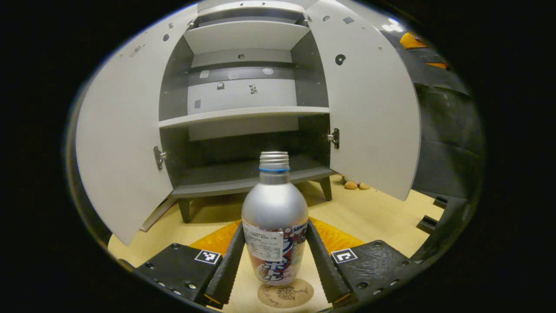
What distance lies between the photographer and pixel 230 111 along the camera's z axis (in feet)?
0.910

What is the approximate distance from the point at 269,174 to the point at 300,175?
0.264m

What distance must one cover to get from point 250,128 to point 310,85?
307 millimetres

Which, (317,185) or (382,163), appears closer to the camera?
(382,163)

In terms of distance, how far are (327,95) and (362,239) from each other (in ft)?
1.492

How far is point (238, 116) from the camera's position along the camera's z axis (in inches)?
12.31

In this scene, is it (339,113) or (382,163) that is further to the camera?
(339,113)

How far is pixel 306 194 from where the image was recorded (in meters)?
0.483

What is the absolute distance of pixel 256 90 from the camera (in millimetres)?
543

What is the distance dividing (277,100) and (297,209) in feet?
1.943

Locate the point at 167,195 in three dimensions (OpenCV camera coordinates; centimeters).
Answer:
(-27.1, 10.2, 25.3)

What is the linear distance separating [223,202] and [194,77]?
0.622 meters

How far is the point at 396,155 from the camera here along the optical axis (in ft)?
0.587

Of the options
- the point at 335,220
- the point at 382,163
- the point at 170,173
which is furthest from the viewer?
the point at 335,220

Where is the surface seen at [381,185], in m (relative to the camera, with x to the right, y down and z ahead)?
(0.206, 0.060, 0.215)

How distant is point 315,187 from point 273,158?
0.467m

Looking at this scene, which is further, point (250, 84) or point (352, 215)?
point (250, 84)

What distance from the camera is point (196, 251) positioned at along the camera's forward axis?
0.063m

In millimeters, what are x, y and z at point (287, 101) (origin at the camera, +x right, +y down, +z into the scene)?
(45, -304, 592)

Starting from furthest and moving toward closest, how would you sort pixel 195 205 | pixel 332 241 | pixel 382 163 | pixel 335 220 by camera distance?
pixel 195 205 > pixel 335 220 > pixel 382 163 > pixel 332 241

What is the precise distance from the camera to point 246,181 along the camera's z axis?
0.344 meters

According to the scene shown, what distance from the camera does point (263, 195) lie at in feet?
0.332

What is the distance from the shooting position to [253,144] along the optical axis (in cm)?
56.4
